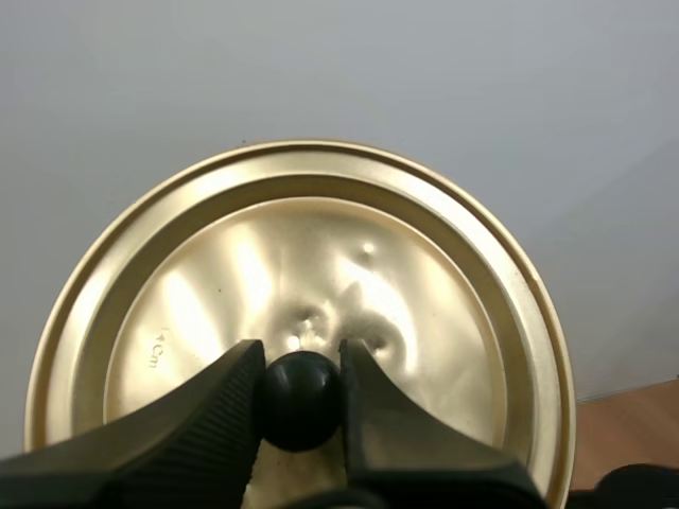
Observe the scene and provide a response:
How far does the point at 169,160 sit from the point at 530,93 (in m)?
0.284

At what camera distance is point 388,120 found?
311mm

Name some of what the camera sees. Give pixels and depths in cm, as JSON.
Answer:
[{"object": "gold lid", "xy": [317, 244], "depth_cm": 15.3}]

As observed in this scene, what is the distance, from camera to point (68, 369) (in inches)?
5.17

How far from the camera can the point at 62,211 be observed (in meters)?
0.276

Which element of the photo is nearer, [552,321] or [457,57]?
[552,321]

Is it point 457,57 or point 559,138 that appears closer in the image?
point 457,57

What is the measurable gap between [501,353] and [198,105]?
232mm

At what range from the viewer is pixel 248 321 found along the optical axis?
0.145 metres

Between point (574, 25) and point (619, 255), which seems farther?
point (619, 255)

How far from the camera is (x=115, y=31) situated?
230 millimetres

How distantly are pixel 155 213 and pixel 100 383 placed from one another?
61 mm

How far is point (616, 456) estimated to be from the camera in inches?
22.47

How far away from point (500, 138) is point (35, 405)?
0.349m

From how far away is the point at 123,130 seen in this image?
10.24 inches

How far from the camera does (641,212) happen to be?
1.494 ft

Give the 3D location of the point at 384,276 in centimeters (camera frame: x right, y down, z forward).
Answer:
(1.4, 0.8, 15.2)

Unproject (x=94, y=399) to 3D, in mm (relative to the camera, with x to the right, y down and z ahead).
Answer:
(-85, 49, 137)
